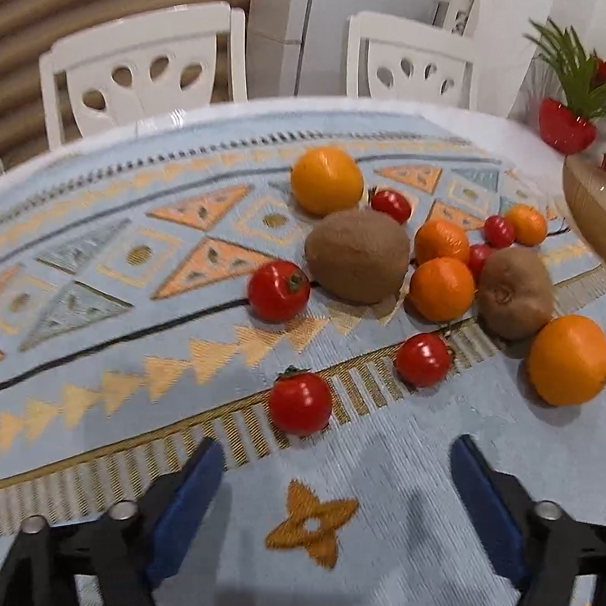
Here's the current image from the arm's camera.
### Packing a shelf left to right in the order shown in the photo, does the round red tomato at x=277, y=286 go in after or before the large orange at x=569, y=360?
before

### Which sits closer to the frame's right border: the large orange at x=569, y=360 or the round red tomato at x=277, y=286?
the large orange

